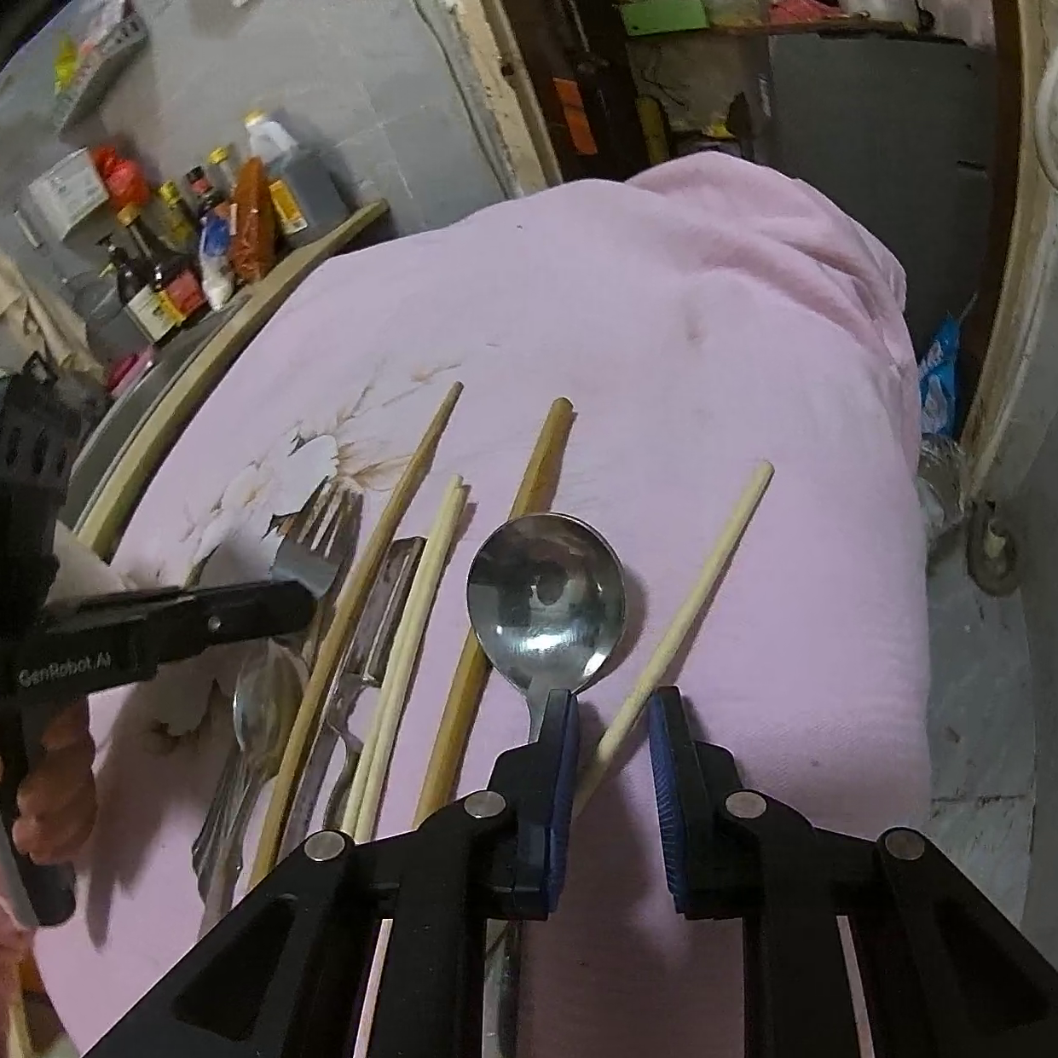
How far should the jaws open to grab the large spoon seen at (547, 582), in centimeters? 4.1 centimeters.
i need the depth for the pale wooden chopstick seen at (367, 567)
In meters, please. 0.177 meters.
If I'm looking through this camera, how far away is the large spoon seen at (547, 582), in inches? 5.1 inches.
